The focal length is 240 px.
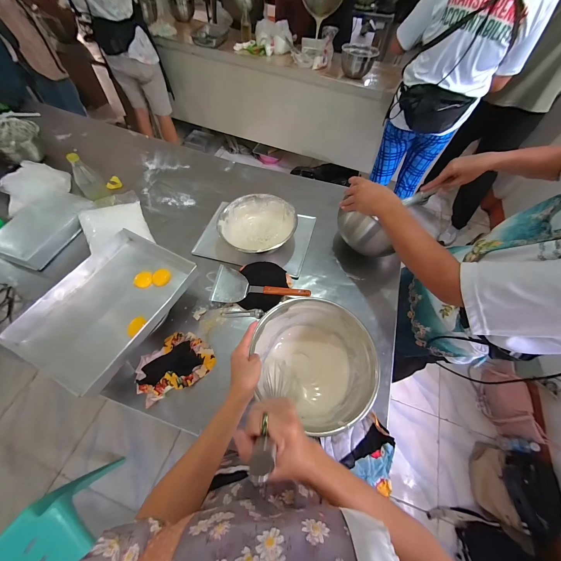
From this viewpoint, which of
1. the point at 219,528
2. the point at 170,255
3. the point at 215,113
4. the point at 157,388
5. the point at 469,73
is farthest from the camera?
the point at 215,113

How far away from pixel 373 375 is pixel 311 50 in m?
1.984

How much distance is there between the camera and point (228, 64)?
169.5cm

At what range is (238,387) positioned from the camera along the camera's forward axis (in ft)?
1.306

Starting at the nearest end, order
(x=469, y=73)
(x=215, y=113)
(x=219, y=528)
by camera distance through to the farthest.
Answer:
(x=219, y=528) < (x=469, y=73) < (x=215, y=113)

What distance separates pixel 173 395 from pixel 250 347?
24.3 centimetres

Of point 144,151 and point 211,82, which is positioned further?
point 211,82

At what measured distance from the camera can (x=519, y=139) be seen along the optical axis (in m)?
1.306

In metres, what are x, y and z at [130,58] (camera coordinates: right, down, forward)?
(-0.899, -1.336, 1.433)

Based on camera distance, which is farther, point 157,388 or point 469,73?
point 469,73

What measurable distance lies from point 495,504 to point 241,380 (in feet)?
4.678

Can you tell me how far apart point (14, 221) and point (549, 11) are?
6.072 feet

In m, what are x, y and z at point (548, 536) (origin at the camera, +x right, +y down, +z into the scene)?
(0.995, 0.950, 0.887)

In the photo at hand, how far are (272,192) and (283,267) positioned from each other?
0.373 meters

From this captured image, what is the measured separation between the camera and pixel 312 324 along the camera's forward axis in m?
0.602

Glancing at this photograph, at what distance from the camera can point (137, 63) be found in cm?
145.2

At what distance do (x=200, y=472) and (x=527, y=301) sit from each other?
0.531 m

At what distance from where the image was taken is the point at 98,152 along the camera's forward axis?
100.7 centimetres

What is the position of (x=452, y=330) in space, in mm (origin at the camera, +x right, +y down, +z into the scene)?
(440, 129, 609)

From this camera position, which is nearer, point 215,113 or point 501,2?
point 501,2

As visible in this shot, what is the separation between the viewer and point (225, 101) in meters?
1.934

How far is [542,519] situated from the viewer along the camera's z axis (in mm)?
912

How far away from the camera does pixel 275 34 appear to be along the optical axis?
59.11 inches
